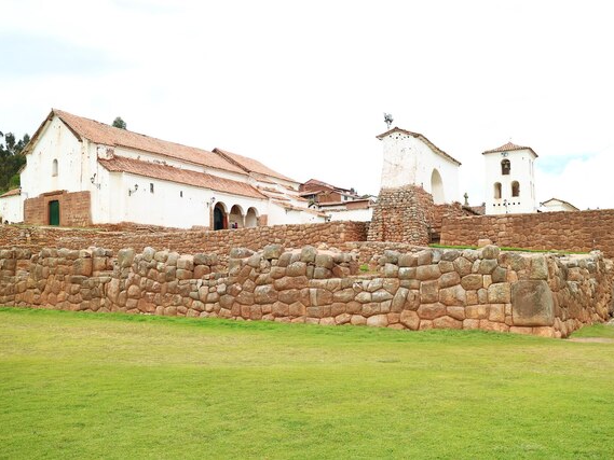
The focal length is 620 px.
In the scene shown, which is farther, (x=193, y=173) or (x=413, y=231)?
(x=193, y=173)

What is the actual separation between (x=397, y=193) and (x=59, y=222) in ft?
76.8

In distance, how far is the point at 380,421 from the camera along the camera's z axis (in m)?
4.32

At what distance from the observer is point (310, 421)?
4356 mm

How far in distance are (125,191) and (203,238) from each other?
44.0 ft

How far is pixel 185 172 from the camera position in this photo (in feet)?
137

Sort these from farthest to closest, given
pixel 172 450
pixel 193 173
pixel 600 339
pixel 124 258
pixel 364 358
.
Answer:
1. pixel 193 173
2. pixel 124 258
3. pixel 600 339
4. pixel 364 358
5. pixel 172 450

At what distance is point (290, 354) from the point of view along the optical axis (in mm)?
7484

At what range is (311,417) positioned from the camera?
4457mm

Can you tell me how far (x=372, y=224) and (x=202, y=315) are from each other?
13.6 meters

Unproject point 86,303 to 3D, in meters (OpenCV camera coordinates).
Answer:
(-4.67, 1.56, 13.30)

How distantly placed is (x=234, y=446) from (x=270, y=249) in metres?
7.52

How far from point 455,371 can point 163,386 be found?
9.41 feet

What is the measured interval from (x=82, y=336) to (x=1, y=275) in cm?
691

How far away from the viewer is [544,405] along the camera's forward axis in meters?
4.66

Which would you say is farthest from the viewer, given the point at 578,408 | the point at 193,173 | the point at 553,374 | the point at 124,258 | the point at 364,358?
the point at 193,173

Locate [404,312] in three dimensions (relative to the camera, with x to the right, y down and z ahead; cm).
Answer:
(156, 133, 1000)

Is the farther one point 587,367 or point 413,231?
point 413,231

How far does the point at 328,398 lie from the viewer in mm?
5010

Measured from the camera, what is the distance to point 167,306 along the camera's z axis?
12205mm

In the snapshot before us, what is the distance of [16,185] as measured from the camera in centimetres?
6061

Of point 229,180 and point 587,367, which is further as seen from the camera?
point 229,180

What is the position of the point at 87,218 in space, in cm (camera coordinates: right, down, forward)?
(-1289, -70, 3691)
